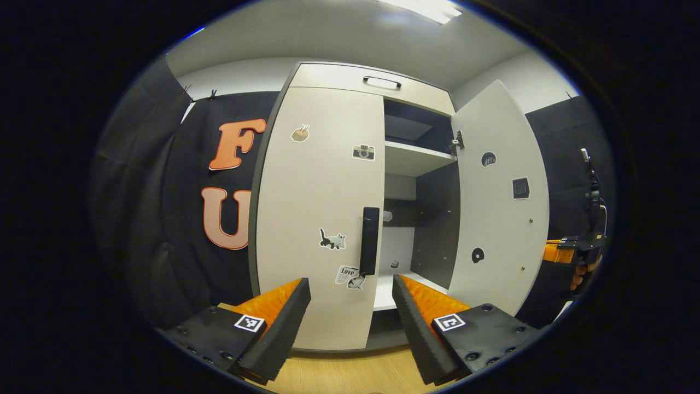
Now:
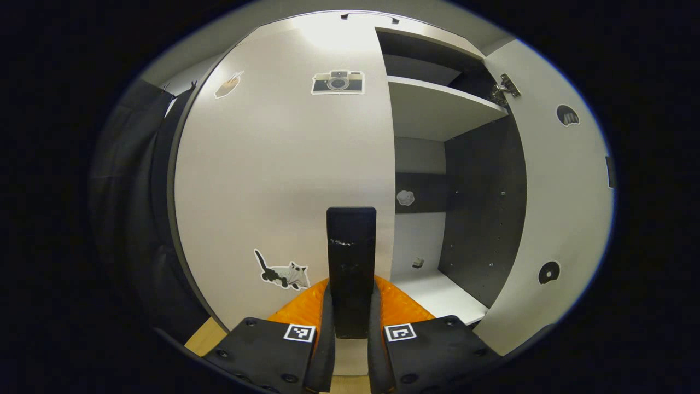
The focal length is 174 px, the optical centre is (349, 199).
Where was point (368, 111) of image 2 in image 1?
[375, 171]
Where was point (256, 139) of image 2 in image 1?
[327, 174]
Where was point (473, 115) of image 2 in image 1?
[435, 162]
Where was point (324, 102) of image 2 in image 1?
[357, 163]
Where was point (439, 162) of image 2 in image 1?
[412, 191]
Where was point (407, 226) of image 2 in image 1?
[388, 236]
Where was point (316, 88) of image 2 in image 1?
[354, 155]
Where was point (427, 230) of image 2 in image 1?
[401, 239]
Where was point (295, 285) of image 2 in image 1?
[337, 248]
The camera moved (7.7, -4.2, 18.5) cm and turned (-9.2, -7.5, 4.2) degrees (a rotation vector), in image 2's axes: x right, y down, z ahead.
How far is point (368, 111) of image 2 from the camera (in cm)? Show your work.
Same point in image 1: (375, 171)
Lens distortion: too large to triangulate
Estimated depth ≈ 13.5 cm
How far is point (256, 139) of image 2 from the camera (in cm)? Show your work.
Same point in image 1: (327, 174)
Lens distortion: too large to triangulate
Estimated depth ≈ 13.3 cm
